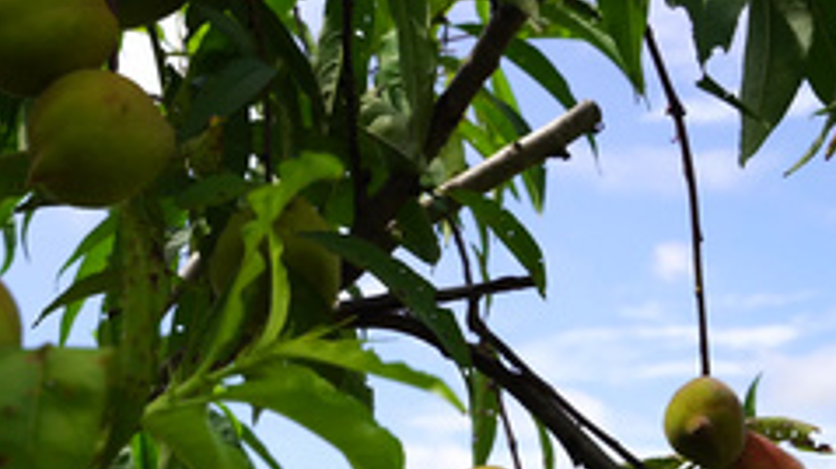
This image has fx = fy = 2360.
estimated depth of the bare branch at (x=526, y=152) (cm) = 112
